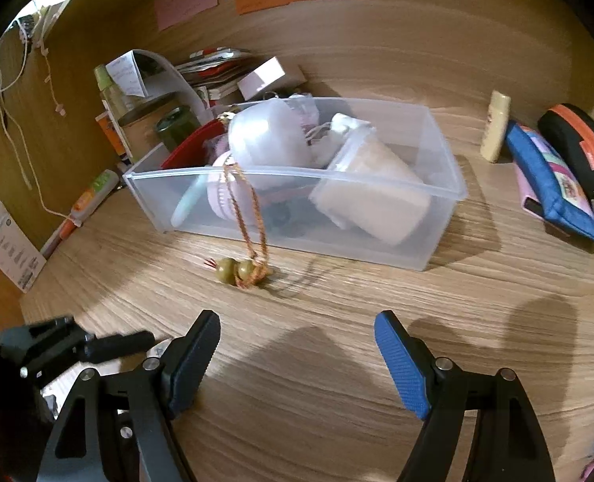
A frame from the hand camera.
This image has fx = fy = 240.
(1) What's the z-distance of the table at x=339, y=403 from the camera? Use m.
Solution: 0.109m
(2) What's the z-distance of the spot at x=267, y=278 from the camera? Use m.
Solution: 0.174m
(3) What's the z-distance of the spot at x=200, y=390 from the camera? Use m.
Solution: 0.121m
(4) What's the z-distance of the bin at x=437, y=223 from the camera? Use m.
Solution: 0.123m
